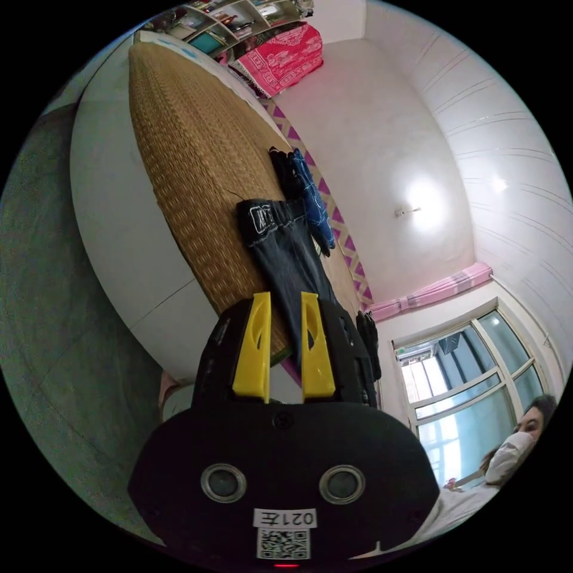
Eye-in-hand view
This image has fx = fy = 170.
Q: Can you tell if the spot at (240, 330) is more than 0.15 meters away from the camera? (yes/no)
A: No
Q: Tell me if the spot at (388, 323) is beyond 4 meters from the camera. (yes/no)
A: No
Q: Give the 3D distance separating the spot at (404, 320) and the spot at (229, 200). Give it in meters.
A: About 2.57 meters
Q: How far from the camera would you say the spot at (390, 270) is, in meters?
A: About 2.24 meters
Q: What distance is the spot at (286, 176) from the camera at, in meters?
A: About 0.45 meters
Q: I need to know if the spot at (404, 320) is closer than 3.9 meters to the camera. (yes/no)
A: Yes
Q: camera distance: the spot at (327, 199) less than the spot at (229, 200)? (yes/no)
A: No
